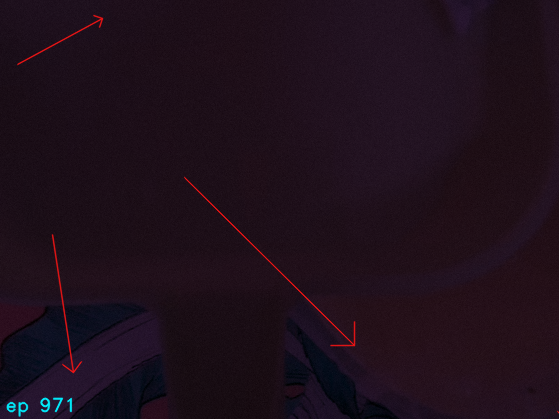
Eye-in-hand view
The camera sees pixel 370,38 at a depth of 109mm.
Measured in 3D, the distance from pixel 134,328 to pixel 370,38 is 376mm.
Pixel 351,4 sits 109mm from the camera.
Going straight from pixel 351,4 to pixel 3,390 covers 380mm.
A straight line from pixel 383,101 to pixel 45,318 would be 378mm long.
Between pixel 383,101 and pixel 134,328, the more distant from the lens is pixel 134,328.
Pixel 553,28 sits 92mm from the camera.
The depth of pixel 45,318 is 386mm.
